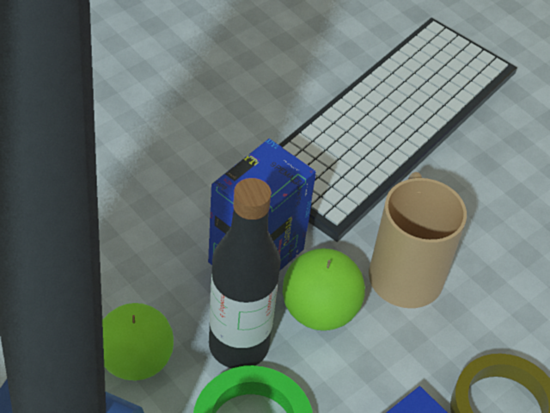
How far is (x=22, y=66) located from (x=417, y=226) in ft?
2.210

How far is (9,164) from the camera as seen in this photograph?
0.535 meters

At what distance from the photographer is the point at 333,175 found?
1167 millimetres

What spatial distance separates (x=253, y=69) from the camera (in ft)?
4.223

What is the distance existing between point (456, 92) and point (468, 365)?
379 millimetres

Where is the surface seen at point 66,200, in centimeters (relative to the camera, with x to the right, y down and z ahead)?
(-11.0, -0.3, 56.4)

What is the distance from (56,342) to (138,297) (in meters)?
0.418

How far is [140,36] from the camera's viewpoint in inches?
51.53

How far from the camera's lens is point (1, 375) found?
100.3 cm

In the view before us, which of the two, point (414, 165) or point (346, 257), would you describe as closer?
point (346, 257)

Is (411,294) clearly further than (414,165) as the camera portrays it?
No

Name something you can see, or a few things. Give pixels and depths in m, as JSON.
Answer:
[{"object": "bottle", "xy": [244, 280], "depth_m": 0.915}, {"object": "keyboard", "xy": [392, 121], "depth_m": 1.225}]

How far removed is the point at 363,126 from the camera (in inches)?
48.04

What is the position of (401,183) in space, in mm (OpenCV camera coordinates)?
(124, -22, 1042)

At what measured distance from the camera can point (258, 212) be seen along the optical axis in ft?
2.832

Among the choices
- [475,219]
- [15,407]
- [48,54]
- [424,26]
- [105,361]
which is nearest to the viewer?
[48,54]

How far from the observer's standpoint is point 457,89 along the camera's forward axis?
1266mm

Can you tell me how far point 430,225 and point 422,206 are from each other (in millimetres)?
27
